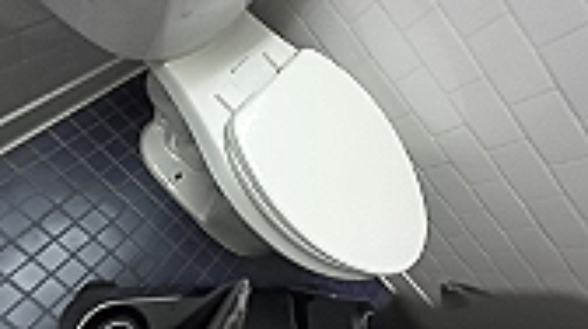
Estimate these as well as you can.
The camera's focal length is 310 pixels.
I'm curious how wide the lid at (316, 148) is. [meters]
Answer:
About 0.394m
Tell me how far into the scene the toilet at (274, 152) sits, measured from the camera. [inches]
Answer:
About 18.4in
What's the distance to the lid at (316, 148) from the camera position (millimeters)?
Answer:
About 517mm
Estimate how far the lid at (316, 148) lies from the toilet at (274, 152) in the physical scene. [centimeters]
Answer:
About 8.4cm
